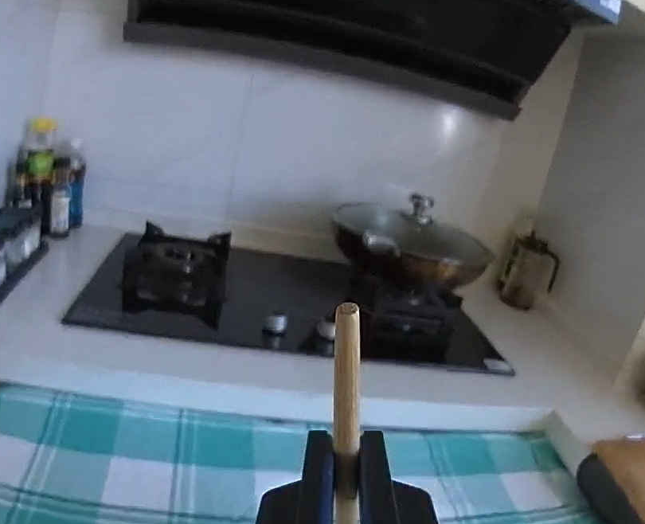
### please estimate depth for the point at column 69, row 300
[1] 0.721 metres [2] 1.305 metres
[1]

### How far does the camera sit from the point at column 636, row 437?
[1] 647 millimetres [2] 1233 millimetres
[1]

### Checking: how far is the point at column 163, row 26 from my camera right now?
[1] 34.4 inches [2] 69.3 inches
[1]

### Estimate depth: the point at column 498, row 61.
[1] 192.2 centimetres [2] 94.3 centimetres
[2]

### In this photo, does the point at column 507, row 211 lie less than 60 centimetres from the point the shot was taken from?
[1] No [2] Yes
[1]

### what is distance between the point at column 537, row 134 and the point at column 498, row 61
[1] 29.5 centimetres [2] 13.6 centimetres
[1]

